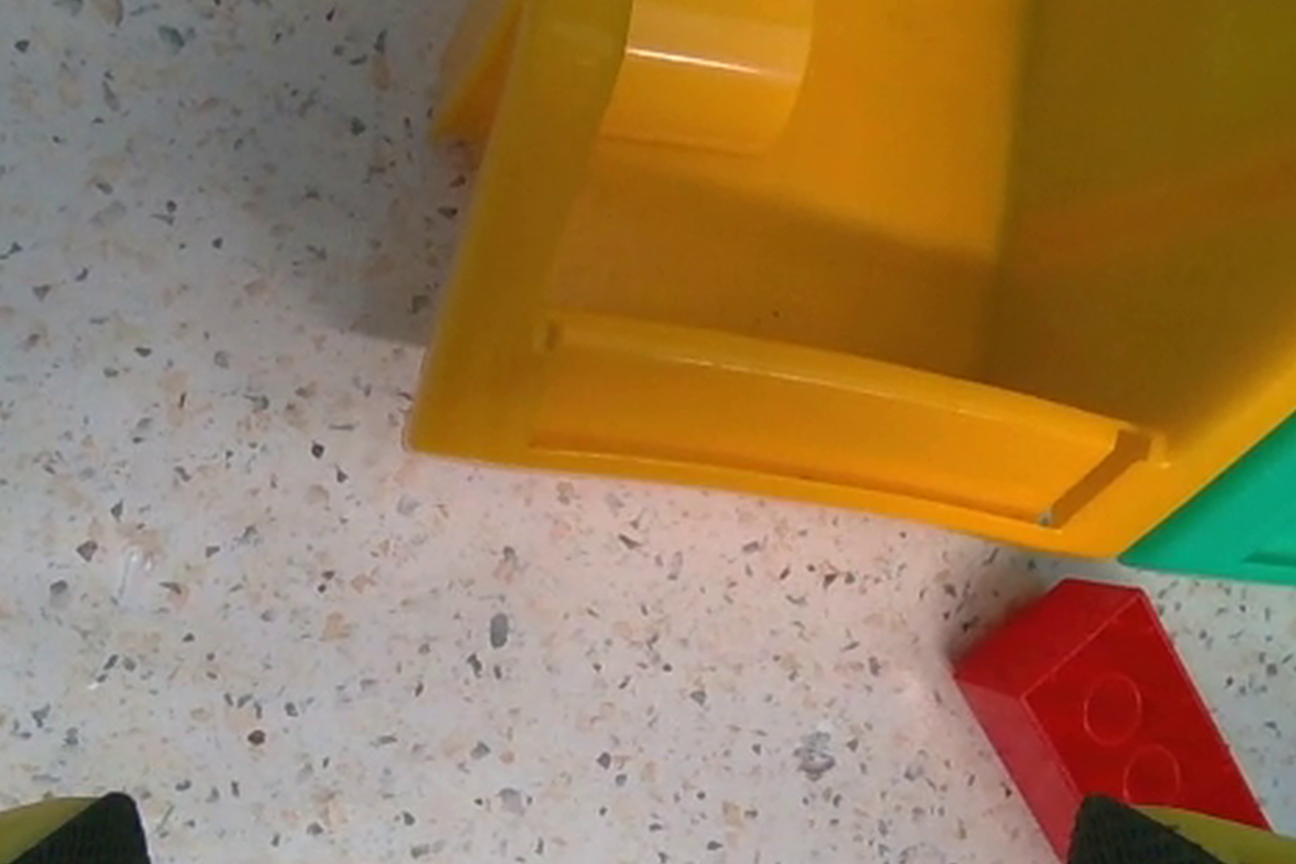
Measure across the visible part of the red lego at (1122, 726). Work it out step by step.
Real size ≈ 3.6 cm
Opposite edges: (1015, 784), (1195, 688)
Apparent size = √((1195 - 1015)² + (784 - 688)²) = 204 px
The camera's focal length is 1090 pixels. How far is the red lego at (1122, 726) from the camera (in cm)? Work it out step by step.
Distance = focal length × real size / apparent size = 1090 × 3.6 / 204 = 19.2 cm
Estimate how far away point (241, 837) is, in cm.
16.8
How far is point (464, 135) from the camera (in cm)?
17.4
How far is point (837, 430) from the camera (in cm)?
15.5
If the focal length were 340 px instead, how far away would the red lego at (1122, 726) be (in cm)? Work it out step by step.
Distance = focal length × real size / apparent size = 340 × 3.6 / 204 = 6.0 cm
